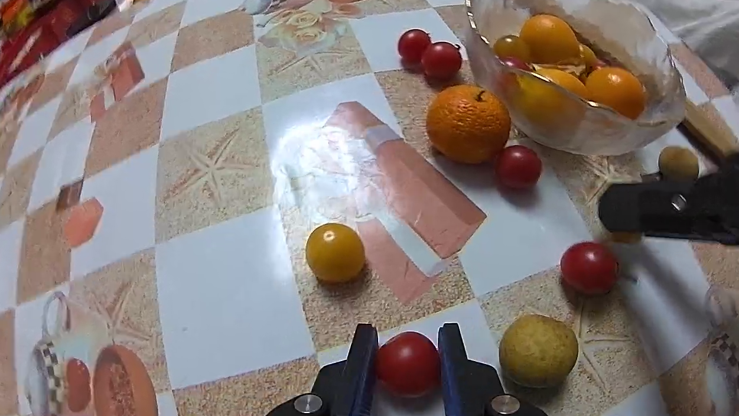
The scene depth at the red cherry tomato located at (x=407, y=364) is 11 centimetres.
The yellow tomato located at (x=335, y=252) is approximately 2 centimetres in width.
The distance between the camera and the yellow tomato located at (x=335, y=252) comes out to 13 centimetres.
Side to side, the width of the mandarin is about 4 centimetres.
The distance separating the yellowish round fruit located at (x=537, y=351) and the red cherry tomato located at (x=407, y=364) is roughly 4 centimetres.
Between the yellowish round fruit and the mandarin, the one lying at greater depth is the mandarin.
